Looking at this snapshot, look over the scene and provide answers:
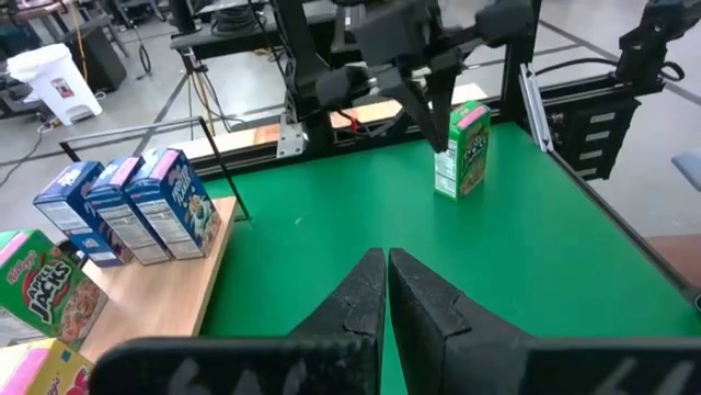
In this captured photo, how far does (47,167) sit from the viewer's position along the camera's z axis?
8.634 feet

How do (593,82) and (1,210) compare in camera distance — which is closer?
(593,82)

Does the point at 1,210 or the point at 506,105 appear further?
the point at 1,210

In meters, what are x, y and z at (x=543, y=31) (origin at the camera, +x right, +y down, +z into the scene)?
(1.676, -1.492, 3.096)

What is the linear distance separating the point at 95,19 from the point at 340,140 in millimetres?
4336

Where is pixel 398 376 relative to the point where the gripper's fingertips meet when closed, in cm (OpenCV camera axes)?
(3.4, 15.6, 24.2)

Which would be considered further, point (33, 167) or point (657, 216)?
point (33, 167)

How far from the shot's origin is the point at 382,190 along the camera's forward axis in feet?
1.867

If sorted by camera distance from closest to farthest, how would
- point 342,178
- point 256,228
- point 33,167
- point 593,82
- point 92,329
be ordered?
1. point 92,329
2. point 256,228
3. point 342,178
4. point 593,82
5. point 33,167

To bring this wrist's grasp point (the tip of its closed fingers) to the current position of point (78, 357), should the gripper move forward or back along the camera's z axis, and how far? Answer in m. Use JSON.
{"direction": "forward", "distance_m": 0.150}

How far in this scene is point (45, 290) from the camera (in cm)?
35.2

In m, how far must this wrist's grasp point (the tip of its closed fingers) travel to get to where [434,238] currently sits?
0.382

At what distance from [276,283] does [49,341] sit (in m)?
0.244

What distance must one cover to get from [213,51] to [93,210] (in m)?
0.694

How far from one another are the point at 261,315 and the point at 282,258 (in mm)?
88

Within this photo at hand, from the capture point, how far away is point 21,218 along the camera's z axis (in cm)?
216.1

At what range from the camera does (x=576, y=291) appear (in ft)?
1.279

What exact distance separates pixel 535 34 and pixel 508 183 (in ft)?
0.827

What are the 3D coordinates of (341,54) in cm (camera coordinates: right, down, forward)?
(-3.3, -39.3, 95.0)

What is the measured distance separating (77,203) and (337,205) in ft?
1.086

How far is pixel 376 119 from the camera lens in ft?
2.391

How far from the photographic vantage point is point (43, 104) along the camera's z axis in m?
3.280

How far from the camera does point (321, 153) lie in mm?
659

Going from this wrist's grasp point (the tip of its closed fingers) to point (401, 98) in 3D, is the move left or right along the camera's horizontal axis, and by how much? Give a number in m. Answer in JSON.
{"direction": "right", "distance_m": 0.032}

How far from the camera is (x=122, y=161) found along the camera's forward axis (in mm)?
419

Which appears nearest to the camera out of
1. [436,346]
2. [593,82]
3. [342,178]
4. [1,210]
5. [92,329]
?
[436,346]

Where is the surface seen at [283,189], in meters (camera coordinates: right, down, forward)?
(-0.121, -0.020, 0.611)
